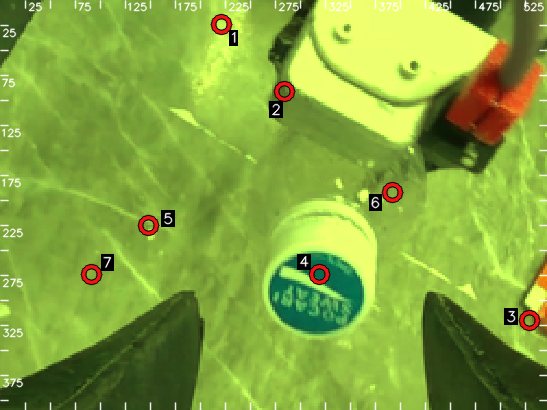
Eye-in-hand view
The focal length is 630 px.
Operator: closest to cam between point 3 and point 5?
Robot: Point 5
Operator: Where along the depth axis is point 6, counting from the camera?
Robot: 7.5 inches
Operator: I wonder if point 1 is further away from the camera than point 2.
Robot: Yes
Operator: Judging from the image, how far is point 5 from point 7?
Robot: 2.0 inches
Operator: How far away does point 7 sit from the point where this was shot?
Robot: 17.2 inches
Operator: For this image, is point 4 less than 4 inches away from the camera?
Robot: No
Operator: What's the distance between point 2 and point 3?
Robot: 20.4 inches
